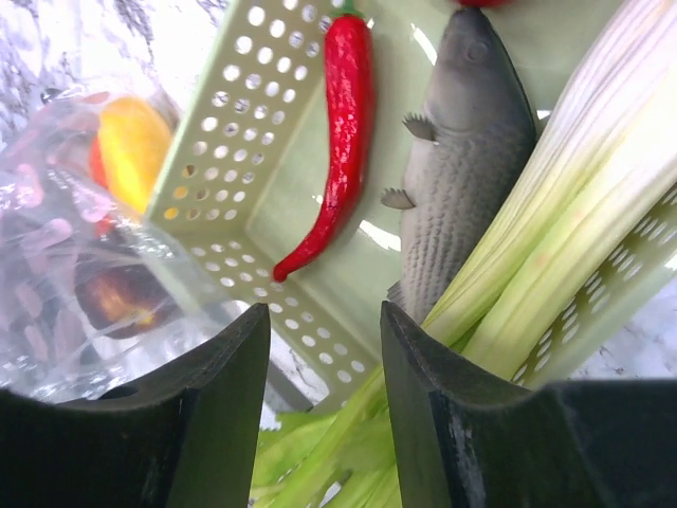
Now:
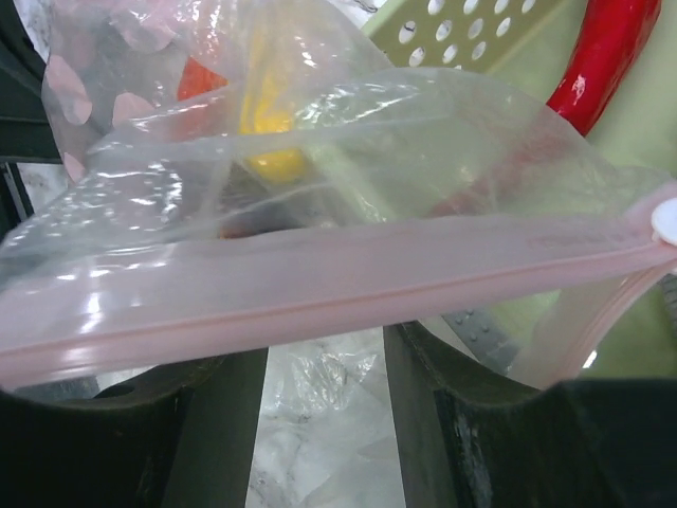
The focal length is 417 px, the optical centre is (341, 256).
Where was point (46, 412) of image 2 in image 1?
on the gripper
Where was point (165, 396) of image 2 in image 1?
on the gripper
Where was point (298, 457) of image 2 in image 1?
hidden
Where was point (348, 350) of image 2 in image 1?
hidden
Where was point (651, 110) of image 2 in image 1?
[392, 156]
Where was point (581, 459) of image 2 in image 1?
on the gripper
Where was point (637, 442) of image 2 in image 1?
on the gripper
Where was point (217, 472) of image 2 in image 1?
on the gripper
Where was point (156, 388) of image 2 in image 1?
on the gripper
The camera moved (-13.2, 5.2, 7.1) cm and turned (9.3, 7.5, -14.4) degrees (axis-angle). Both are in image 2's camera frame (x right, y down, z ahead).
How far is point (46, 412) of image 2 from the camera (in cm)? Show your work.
Same point in image 1: it moves with the camera, so can't triangulate
Estimated depth ≈ 4.1 cm
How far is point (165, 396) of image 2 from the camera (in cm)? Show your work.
Same point in image 1: it moves with the camera, so can't triangulate
Estimated depth ≈ 6.7 cm
